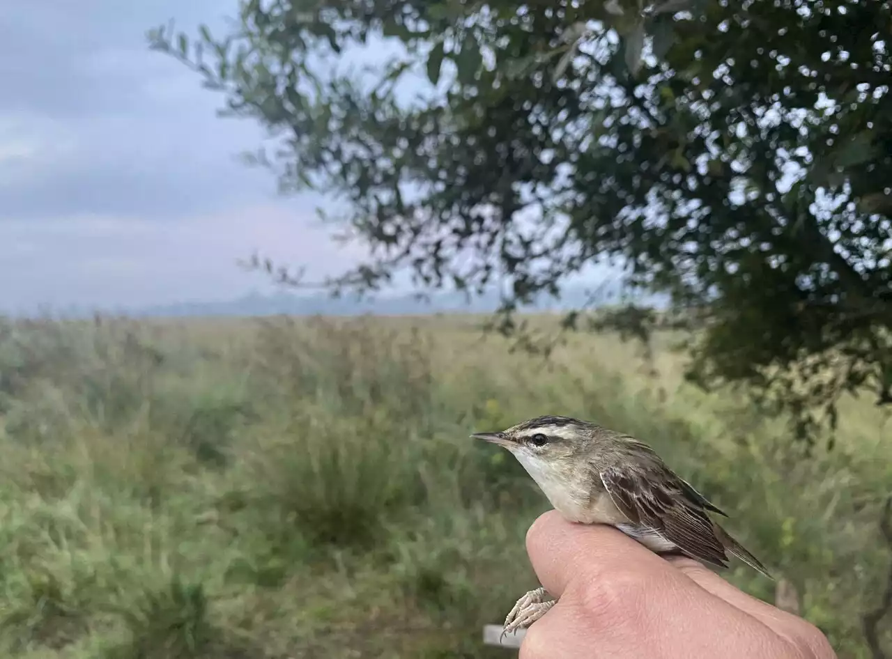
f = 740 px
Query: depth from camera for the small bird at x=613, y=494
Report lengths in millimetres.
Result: 245 millimetres
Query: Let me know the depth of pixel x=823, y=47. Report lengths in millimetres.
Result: 244 millimetres
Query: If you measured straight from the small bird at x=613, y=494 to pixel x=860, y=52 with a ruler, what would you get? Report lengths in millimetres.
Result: 167 millimetres
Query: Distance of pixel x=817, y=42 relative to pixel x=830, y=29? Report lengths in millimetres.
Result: 9 millimetres
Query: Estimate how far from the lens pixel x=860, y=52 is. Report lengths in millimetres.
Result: 243 millimetres
